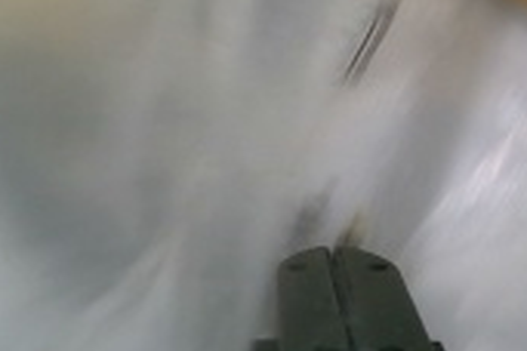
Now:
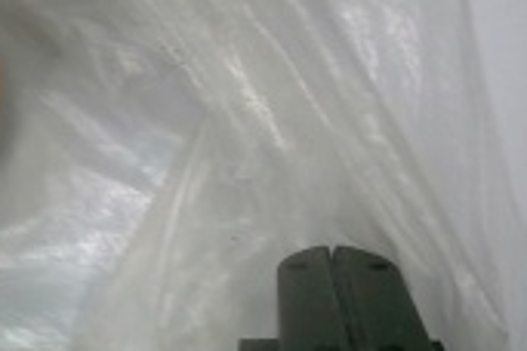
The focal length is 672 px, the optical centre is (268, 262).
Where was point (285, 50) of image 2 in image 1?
out of view
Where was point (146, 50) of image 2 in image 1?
out of view
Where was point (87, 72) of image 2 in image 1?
out of view
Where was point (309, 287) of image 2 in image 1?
on the gripper
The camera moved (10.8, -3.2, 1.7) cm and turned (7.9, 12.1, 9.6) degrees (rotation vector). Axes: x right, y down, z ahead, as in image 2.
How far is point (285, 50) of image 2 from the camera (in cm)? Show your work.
Same point in image 1: out of view, so can't triangulate
Depth by eye: about 13.5 cm
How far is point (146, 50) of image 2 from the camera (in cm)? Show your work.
Same point in image 1: out of view, so can't triangulate
Depth by eye: about 14.3 cm
